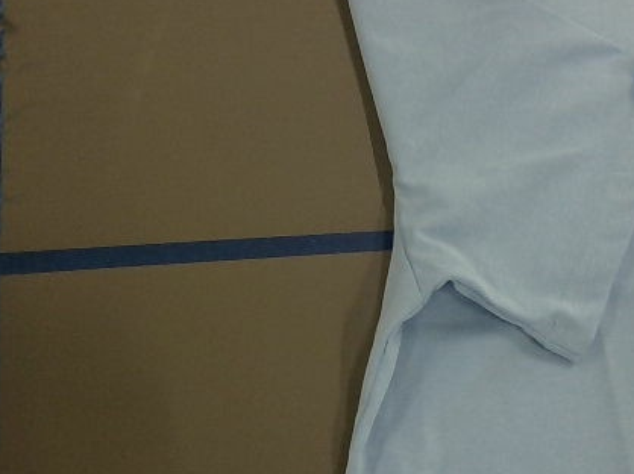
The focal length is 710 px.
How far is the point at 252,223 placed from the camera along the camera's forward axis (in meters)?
0.331

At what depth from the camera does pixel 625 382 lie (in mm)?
328

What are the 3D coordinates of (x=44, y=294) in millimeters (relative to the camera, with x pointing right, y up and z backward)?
(-117, -25, -307)

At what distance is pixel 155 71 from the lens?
350 mm

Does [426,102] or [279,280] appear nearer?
[279,280]

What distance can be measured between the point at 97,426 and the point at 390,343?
0.421 feet

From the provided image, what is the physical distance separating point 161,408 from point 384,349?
0.098m

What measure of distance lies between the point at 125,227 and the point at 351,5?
167 millimetres

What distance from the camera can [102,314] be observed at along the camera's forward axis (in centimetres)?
30.7

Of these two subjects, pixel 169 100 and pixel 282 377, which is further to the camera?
pixel 169 100

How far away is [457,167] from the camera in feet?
1.157

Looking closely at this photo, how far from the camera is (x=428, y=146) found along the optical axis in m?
0.355

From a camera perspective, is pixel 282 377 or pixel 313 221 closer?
pixel 282 377

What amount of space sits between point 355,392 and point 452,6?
8.53 inches

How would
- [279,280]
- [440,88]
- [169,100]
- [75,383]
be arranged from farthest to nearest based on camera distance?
[440,88] → [169,100] → [279,280] → [75,383]

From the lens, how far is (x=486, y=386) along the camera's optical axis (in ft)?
1.042

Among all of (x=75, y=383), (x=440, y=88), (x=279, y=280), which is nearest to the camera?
(x=75, y=383)

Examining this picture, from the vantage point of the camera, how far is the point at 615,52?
0.392 metres

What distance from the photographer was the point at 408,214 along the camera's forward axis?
338 millimetres

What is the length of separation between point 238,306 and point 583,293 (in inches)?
6.53

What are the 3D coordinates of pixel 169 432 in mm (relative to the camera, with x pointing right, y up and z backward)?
(-62, -82, -294)

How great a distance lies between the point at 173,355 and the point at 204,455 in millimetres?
45

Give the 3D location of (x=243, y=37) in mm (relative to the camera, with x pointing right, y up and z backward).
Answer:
(-37, 101, -364)
